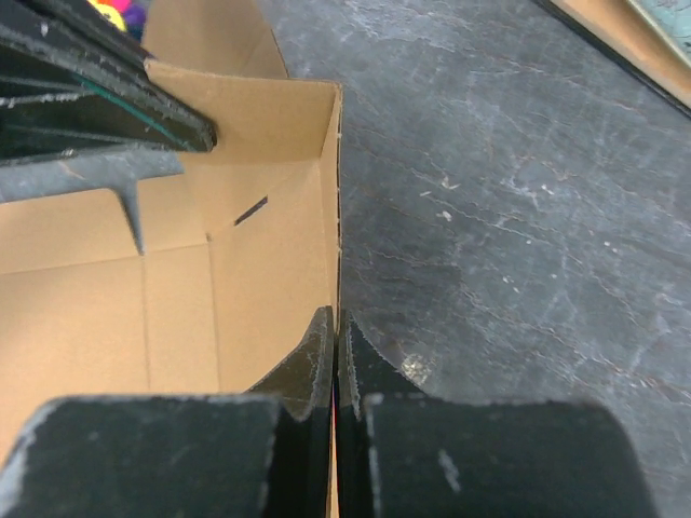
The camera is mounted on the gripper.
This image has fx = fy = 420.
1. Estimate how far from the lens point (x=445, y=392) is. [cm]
Around 31.1 centimetres
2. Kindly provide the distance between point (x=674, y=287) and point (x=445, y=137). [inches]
Around 7.7 inches
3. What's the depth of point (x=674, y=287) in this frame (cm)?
Around 29.9 centimetres
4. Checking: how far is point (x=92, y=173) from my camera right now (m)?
Around 0.351 metres
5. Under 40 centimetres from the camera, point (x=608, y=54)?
Yes
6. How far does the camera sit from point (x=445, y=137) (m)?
Around 0.322 metres
